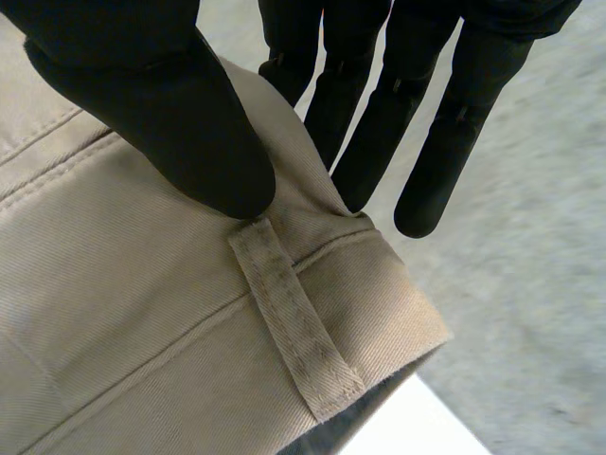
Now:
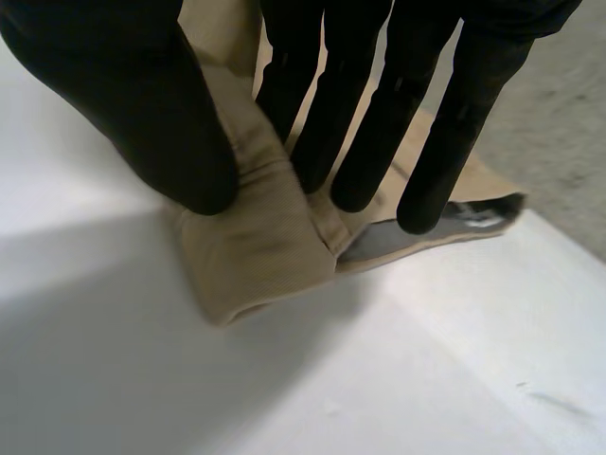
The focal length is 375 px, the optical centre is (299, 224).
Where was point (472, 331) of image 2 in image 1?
out of view
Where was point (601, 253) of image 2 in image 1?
[444, 394]
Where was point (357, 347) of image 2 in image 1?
out of view
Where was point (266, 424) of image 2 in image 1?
out of view
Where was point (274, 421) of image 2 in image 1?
out of view
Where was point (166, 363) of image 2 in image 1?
out of view
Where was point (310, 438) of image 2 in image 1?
out of view
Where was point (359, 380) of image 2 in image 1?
out of view
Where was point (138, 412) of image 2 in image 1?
out of view
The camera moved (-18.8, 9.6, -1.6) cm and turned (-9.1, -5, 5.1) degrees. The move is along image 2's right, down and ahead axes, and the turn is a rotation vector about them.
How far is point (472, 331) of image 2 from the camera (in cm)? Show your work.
Same point in image 1: out of view, so can't triangulate
Depth ~ 33.5 cm
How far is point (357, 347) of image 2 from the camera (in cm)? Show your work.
Same point in image 1: out of view, so can't triangulate
Depth ~ 27.3 cm
